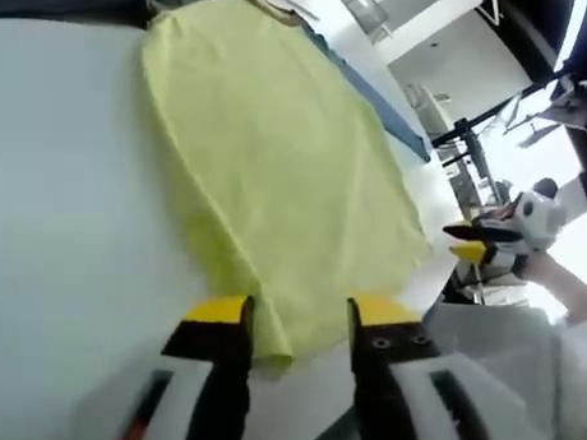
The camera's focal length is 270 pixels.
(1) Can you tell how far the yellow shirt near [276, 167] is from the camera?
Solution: Estimated at 0.197 meters.
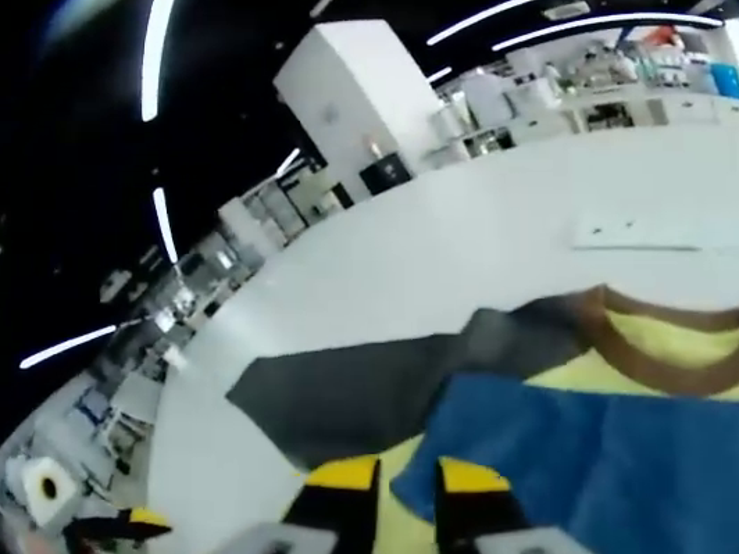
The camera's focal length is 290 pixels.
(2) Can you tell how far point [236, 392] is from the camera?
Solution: Estimated at 0.383 meters.
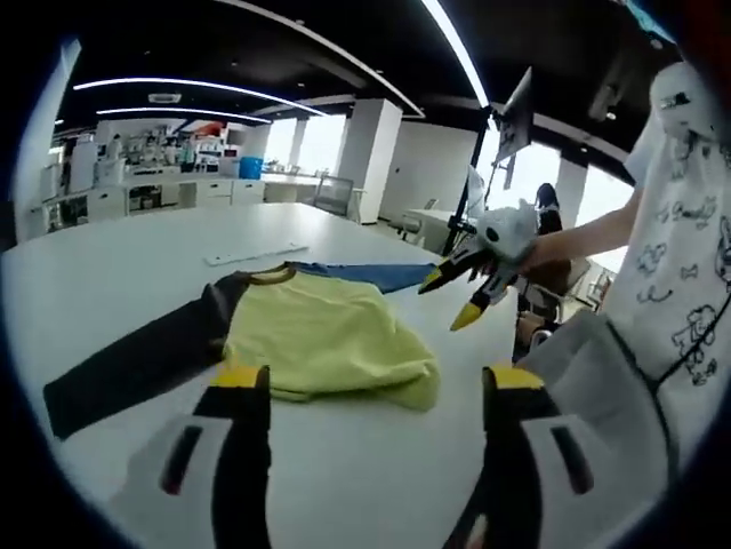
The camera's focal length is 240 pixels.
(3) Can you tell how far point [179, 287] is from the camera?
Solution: Estimated at 0.327 meters.
